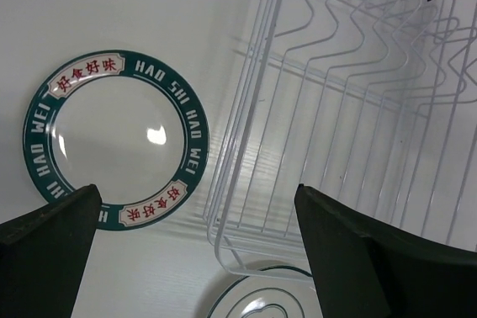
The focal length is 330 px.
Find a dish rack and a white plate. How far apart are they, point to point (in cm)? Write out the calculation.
Dish rack: pixel (354, 106), depth ≈ 43.0 cm
White plate: pixel (115, 121), depth ≈ 33.7 cm
Difference in the image plane ≈ 28.7 cm
Depth difference = 43.0 − 33.7 = 9.3 cm
Straight-line distance = √(difference in the image plane² + depth difference²) = √(28.7² + 9.3²) = 30.2 cm
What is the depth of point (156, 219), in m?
0.344
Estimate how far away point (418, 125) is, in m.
0.465
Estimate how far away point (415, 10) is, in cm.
44.1
